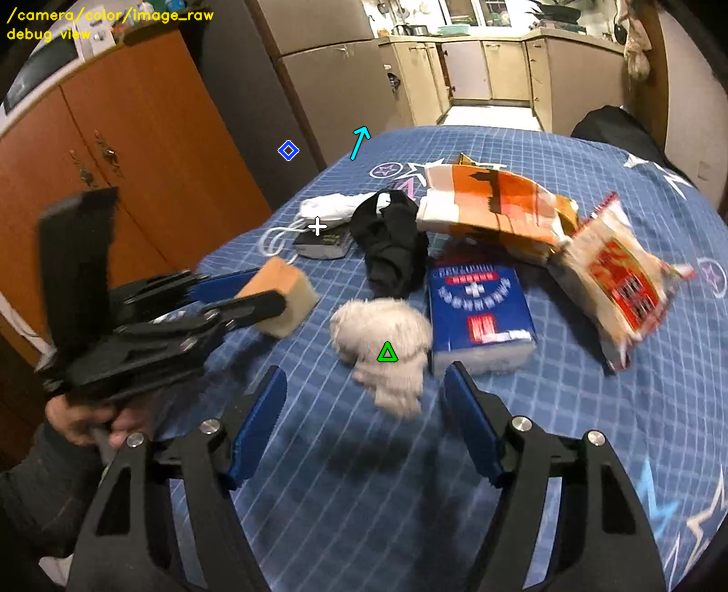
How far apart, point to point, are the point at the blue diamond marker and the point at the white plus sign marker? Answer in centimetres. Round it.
75 cm or so.
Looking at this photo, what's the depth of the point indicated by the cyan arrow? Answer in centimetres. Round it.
Roughly 92 cm.
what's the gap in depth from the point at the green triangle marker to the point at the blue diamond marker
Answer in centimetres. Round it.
The point at the blue diamond marker sits 67 cm further back.
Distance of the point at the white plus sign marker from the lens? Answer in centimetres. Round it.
Looks like 22 cm.
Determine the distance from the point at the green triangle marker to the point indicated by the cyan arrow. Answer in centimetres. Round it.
105 cm
